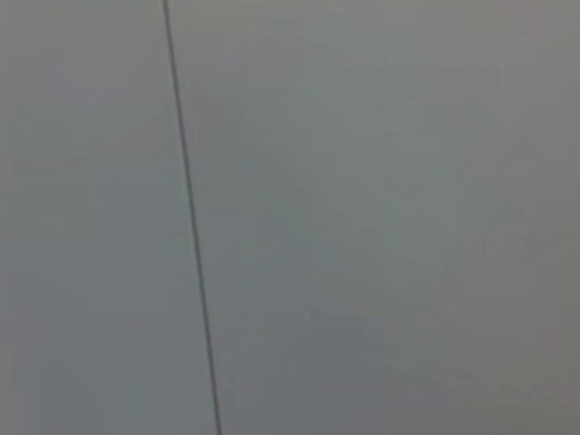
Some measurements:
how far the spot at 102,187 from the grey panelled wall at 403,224 approximately 26.2 cm
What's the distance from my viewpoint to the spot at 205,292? approximately 46.0 cm
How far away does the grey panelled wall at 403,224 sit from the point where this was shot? approximately 36.1 cm
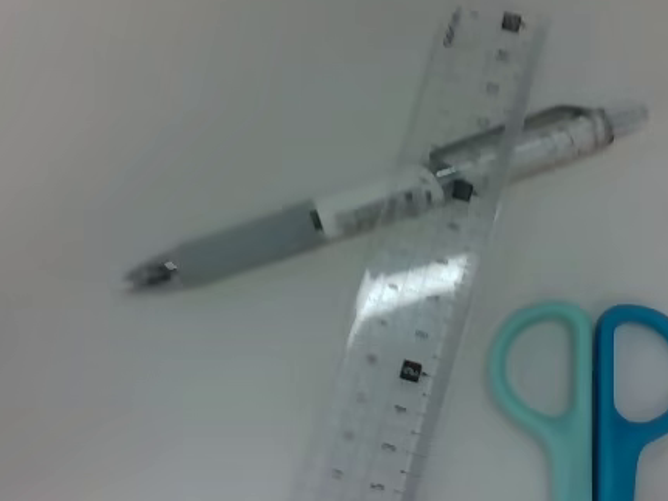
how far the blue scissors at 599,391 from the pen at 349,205 approximately 8.1 cm
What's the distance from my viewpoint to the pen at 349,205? approximately 25.2 cm
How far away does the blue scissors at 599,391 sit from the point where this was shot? approximately 23.2 cm
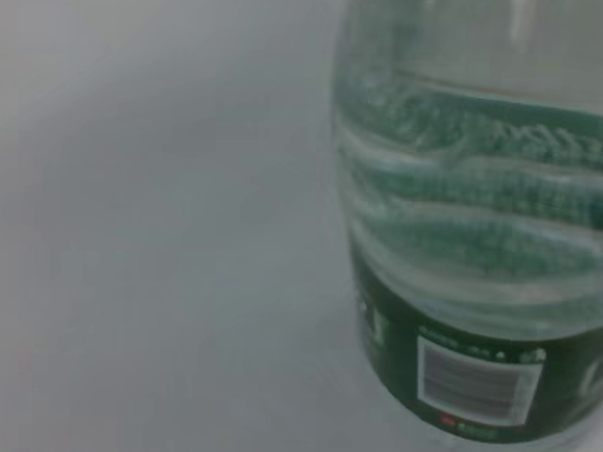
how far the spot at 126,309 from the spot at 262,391 approximately 4.3 cm
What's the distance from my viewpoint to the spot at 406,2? approximately 29.0 cm
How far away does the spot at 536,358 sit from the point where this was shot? approximately 14.9 cm
